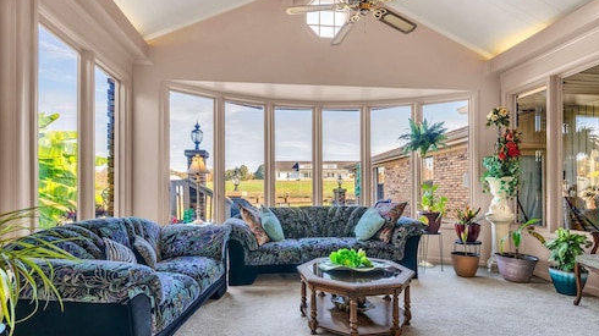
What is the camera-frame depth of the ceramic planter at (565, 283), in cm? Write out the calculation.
Opposite edges: (549, 275), (588, 275)
Real size parallel to the image plane ≈ 39.2 cm
Size in the image = 588 - 549 = 39 px
Focal length ≈ 370 px
Distance = focal length · real size / size in the image = 370 · 39.2 / 39 = 371.9 cm
